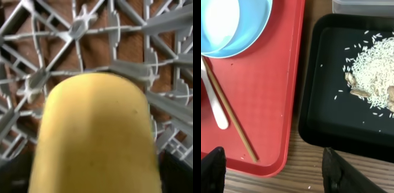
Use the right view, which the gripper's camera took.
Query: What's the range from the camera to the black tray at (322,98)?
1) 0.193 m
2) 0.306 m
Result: 2
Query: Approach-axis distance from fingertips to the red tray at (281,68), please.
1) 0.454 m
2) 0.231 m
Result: 2
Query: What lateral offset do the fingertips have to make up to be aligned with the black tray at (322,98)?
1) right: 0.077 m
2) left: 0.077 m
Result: 1
